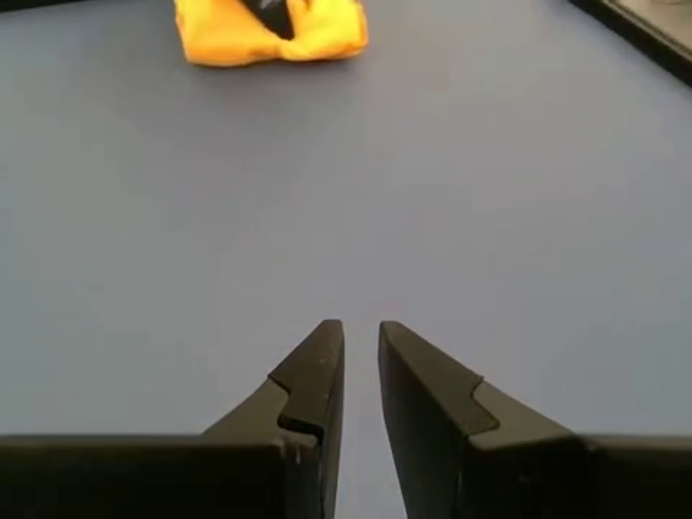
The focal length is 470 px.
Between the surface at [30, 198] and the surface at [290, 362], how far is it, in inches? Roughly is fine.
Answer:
13
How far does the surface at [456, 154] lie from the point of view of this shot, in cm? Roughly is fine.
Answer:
38
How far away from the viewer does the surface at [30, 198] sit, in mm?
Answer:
314
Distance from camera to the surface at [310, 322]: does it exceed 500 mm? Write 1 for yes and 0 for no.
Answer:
0
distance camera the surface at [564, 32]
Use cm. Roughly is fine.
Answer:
52
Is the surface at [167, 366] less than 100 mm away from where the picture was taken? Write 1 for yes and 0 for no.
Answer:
0
